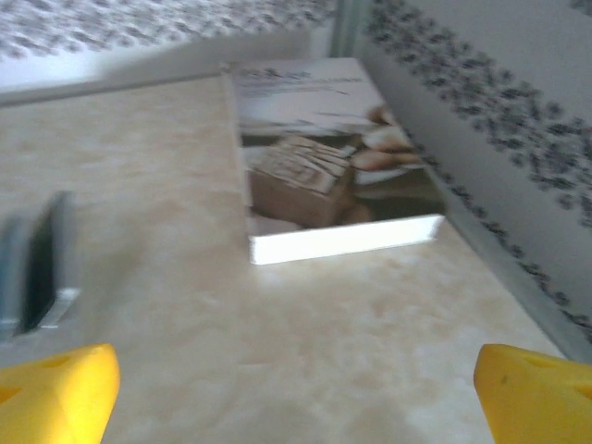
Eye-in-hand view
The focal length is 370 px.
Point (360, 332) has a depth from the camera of 0.28 m.
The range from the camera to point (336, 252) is 0.32 m.
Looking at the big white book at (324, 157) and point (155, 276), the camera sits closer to point (155, 276).
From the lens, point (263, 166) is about 0.33 m away.
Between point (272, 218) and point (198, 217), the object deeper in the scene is point (198, 217).
